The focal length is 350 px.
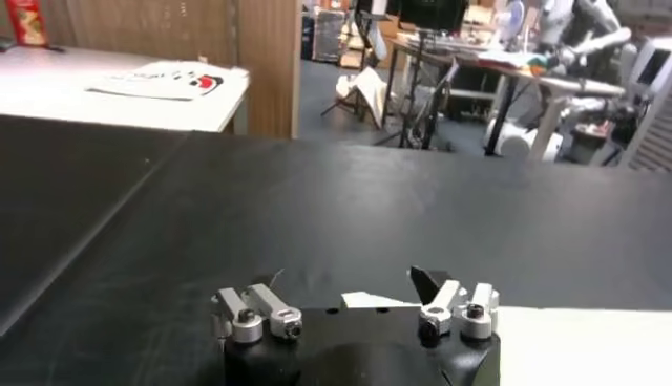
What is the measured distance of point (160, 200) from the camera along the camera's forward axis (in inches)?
13.71

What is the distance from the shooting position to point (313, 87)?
428.9cm

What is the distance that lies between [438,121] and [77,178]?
3.539 meters

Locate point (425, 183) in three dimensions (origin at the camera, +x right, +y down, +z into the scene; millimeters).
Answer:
(118, -14, 457)

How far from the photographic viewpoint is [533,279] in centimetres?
31.3

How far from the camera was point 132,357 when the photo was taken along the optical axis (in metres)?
0.202

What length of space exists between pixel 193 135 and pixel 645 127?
5.378ft

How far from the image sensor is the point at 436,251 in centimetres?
33.3

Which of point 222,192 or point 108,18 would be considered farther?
point 108,18

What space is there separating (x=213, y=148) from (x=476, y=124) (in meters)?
3.639

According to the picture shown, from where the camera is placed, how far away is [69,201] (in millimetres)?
329

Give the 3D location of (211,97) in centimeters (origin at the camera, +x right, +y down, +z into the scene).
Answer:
(-25.5, -19.8, 70.3)

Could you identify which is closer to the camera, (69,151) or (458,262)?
(458,262)

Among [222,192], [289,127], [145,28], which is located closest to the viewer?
[222,192]

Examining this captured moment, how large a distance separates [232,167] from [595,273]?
1.342 feet

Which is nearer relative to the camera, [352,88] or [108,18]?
[108,18]

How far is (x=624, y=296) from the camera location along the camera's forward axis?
0.308 metres

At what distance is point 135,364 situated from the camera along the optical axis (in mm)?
198

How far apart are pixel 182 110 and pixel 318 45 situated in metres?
5.817

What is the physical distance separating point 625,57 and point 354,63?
14.135 ft

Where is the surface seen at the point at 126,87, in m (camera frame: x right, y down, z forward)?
(-0.403, -0.204, 0.658)

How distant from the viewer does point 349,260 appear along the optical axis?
30.3 centimetres

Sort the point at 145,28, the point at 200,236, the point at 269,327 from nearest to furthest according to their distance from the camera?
the point at 269,327
the point at 200,236
the point at 145,28
